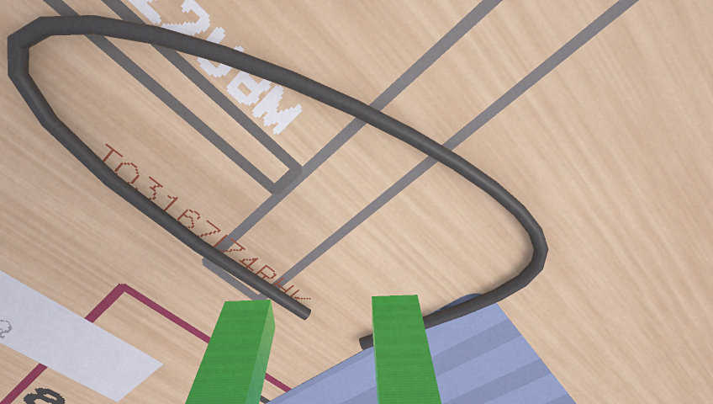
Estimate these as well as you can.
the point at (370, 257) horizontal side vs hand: right
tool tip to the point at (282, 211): 4.4 cm
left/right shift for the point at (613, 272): 10.9 cm right
